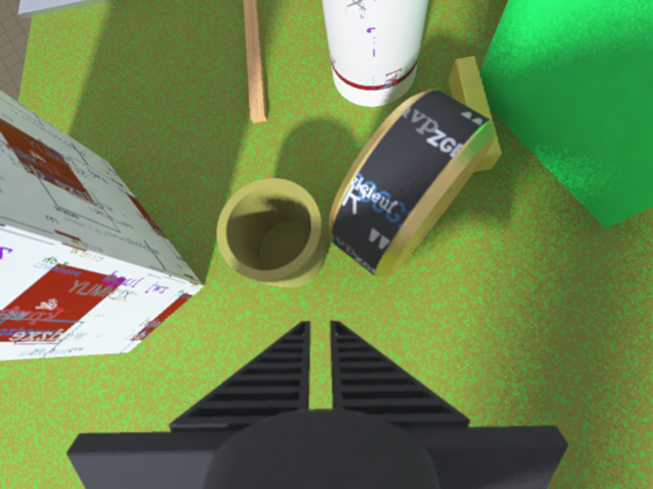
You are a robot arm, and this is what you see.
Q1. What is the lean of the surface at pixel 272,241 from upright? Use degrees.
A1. 90

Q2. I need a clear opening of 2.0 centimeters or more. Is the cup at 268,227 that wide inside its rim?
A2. Yes

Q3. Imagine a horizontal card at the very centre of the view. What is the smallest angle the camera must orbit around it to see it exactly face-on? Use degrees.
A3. 17

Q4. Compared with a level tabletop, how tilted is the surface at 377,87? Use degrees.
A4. 89

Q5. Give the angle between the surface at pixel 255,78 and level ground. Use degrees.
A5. 1

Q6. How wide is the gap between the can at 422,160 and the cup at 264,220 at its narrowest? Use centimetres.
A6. 0.3

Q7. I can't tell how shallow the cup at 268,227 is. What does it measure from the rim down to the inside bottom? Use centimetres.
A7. 4.3

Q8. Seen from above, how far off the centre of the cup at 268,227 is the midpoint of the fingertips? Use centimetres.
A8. 5.1

